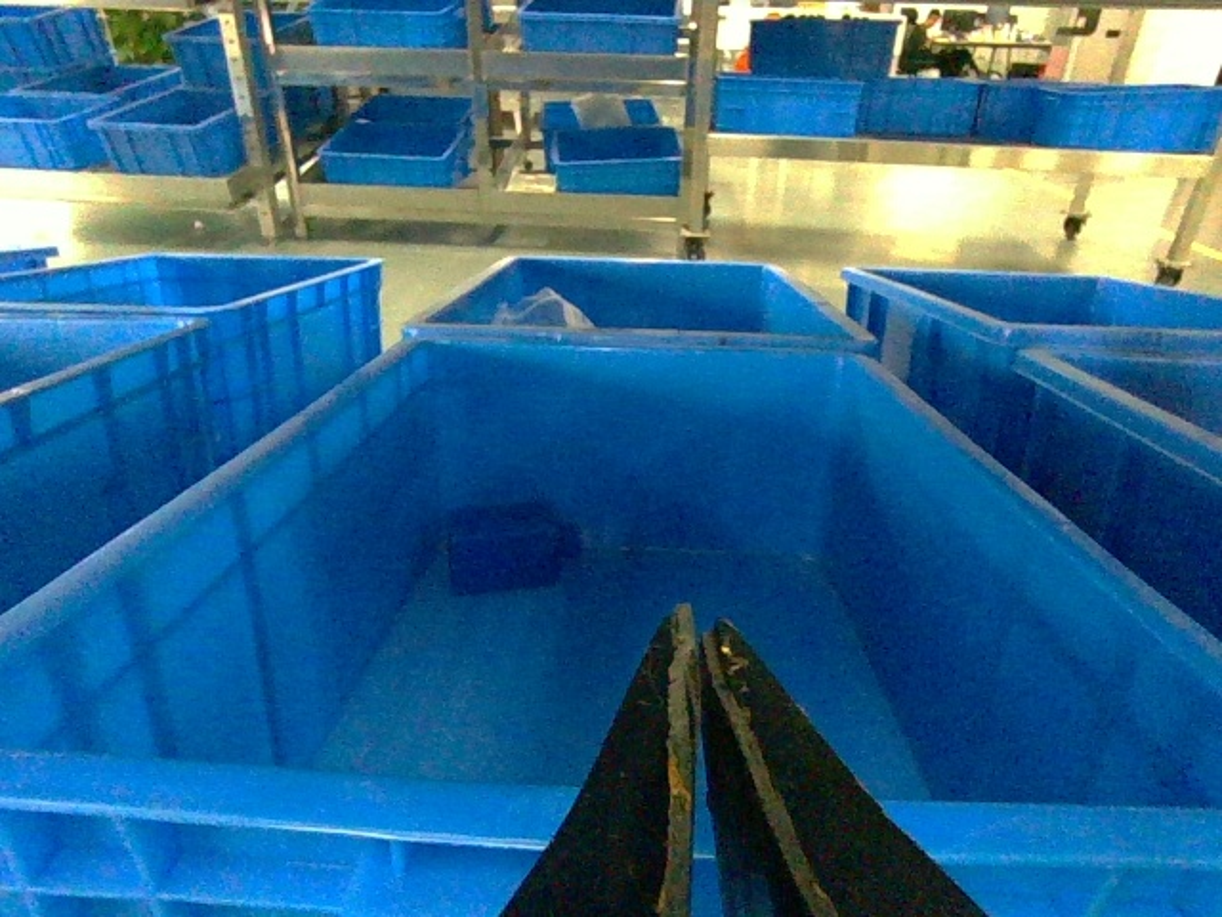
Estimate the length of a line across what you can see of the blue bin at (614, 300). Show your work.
Actual size ≈ 34.3 cm
Edges: (449, 294), (836, 310)
Size in pixels = √((836 - 449)² + (310 - 294)²) = 387 px
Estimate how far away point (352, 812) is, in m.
0.14
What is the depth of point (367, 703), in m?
0.41
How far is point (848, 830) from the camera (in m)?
0.07
